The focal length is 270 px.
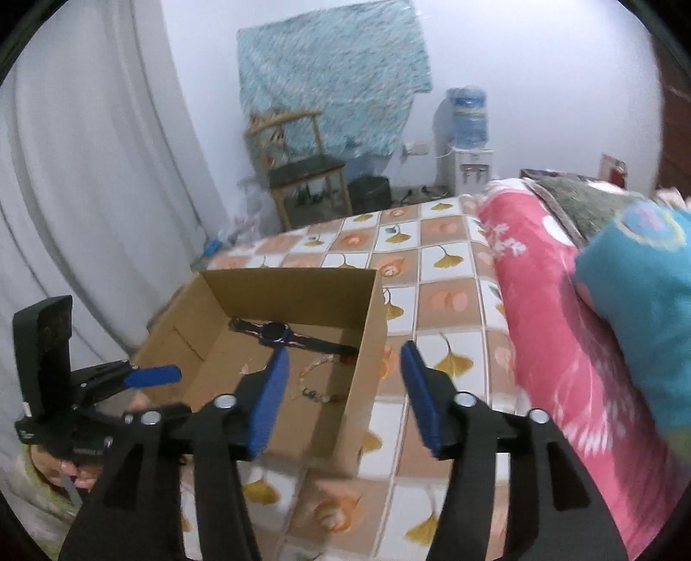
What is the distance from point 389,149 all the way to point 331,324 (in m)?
1.675

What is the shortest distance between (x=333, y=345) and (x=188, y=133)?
1624 mm

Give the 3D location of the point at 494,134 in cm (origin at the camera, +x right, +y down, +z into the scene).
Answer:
(103.5, -102.2, 137.9)

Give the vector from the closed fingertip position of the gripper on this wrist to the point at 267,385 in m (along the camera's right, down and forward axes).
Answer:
(-0.028, 0.000, -0.041)

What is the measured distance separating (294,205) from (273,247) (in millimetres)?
1347

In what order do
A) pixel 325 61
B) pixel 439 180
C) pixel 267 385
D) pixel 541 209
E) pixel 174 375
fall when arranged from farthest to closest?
pixel 439 180, pixel 325 61, pixel 541 209, pixel 174 375, pixel 267 385

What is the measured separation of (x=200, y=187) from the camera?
151.6cm

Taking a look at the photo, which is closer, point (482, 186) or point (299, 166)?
point (299, 166)

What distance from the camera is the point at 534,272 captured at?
356mm

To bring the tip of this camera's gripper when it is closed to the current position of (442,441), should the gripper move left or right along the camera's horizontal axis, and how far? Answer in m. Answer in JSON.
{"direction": "right", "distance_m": 0.028}

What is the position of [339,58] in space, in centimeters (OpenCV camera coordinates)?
(-1.9, -148.8, 127.6)

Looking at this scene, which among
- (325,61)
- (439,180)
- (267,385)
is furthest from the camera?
(439,180)

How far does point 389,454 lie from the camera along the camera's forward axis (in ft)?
0.816

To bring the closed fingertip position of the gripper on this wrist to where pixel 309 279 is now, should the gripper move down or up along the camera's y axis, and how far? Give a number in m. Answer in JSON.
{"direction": "up", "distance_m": 0.043}

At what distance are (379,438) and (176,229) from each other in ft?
5.639

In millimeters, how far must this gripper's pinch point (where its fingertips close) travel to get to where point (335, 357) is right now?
239

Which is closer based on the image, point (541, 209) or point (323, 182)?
point (541, 209)

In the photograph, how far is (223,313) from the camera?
0.450 m

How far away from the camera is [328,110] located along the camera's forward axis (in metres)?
1.562

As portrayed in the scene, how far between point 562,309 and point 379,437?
31.3 cm

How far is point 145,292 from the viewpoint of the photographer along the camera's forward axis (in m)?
1.207

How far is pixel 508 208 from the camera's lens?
48.3cm

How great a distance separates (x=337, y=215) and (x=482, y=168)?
1038 millimetres

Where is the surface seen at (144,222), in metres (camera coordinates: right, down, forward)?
(-1.137, -0.355, 1.181)

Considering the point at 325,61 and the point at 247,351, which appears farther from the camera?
the point at 325,61

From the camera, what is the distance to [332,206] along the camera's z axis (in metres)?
1.798

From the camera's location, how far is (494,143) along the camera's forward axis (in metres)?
1.420
